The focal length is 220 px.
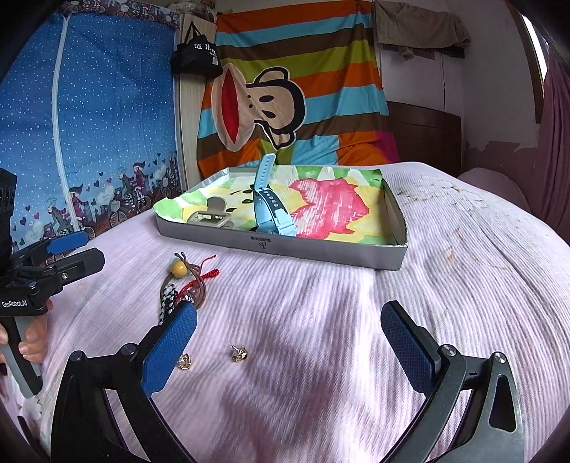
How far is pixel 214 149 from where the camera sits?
132.8cm

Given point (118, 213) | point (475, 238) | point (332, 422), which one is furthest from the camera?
point (118, 213)

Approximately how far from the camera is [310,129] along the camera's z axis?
130.1 centimetres

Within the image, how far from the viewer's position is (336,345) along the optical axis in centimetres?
14.4

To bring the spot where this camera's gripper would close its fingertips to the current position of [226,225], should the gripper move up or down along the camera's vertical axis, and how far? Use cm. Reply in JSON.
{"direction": "up", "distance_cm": 5.6}

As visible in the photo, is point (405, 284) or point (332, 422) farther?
point (405, 284)

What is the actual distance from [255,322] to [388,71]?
1859 millimetres

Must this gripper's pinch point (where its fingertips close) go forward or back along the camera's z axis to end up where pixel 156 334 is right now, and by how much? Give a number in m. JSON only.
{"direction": "back", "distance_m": 0.058}

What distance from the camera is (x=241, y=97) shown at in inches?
49.05

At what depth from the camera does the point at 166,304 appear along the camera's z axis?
186 mm

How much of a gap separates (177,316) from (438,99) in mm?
1917

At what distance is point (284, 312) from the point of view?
17.7 centimetres

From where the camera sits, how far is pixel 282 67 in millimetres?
1250

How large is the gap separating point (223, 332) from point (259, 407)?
0.242 ft

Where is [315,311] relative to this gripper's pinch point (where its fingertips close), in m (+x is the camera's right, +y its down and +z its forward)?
(0.023, 0.023, 0.046)

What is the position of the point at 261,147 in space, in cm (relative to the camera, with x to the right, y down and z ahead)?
(-15.7, -57.6, 126.8)

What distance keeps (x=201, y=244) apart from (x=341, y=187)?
0.898ft

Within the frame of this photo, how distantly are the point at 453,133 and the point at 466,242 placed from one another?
1.60 meters

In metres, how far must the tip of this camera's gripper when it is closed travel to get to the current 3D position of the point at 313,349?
0.05

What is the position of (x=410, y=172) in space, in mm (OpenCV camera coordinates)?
(276, -150, 417)

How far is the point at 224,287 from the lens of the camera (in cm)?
20.7

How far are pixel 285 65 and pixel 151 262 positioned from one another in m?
1.67

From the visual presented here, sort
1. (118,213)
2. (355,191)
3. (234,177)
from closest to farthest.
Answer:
(355,191)
(234,177)
(118,213)

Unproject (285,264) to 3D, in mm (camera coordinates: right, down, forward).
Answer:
(-1, 26, 229)

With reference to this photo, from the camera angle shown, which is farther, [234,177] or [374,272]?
[234,177]

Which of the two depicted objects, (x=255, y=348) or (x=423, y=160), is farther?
(x=423, y=160)

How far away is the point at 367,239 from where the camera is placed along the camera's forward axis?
0.916ft
